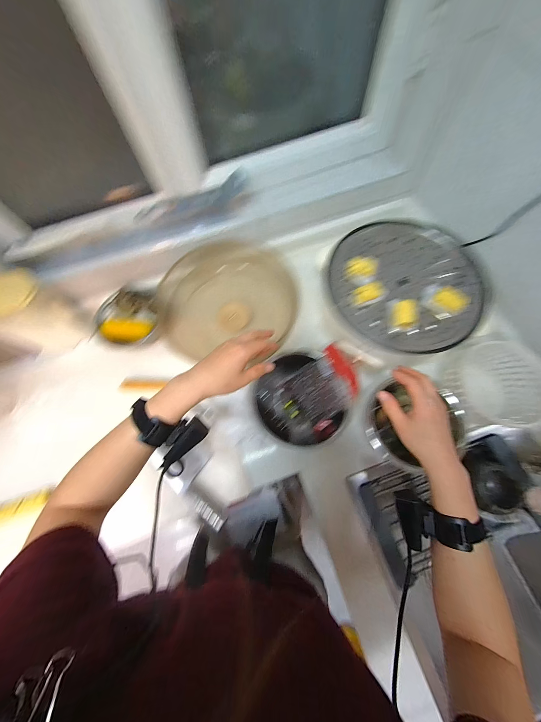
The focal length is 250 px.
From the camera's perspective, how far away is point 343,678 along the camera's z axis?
246 millimetres

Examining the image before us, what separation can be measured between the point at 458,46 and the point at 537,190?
1.112 feet

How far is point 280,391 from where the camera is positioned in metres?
0.591

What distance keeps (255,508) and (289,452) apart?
0.221 metres

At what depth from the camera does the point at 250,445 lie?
58.7cm

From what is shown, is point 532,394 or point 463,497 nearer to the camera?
point 463,497

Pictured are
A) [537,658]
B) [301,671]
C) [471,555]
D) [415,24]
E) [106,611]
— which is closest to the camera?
[106,611]

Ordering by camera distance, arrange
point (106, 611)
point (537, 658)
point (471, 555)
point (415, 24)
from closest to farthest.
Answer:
point (106, 611) < point (471, 555) < point (415, 24) < point (537, 658)

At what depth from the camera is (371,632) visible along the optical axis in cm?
47.4

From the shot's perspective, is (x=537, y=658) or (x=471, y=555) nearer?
(x=471, y=555)

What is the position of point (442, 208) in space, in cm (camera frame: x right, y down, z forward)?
(46.1, -41.0, 67.2)

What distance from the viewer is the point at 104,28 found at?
1.251 ft

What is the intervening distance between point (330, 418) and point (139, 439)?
405mm

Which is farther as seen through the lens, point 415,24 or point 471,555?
point 415,24

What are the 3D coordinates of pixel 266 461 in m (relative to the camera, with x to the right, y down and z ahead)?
(-0.009, 0.234, 0.583)

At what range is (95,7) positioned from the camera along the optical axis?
0.365m

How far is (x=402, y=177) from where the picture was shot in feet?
2.314

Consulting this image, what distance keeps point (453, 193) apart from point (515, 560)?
973 mm

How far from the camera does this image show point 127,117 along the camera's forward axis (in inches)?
19.32

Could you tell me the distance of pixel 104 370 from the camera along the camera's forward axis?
0.649 m

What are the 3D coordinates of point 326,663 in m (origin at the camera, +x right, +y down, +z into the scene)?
(0.057, 0.305, 0.252)

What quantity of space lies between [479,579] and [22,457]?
86.7cm

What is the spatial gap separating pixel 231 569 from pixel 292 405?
0.317 metres
